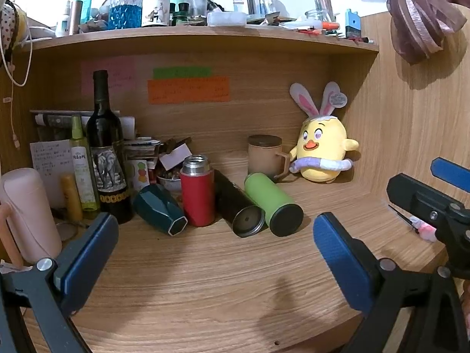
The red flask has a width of 5.9 centimeters.
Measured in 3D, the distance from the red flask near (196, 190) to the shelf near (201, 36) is 26.6 centimeters.
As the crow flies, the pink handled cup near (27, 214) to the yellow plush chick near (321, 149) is 62.1 centimeters.
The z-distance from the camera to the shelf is 36.7 centimeters.
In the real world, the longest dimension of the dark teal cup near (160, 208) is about 10.7 centimeters.
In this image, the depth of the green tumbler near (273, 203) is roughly 39.4 centimeters.
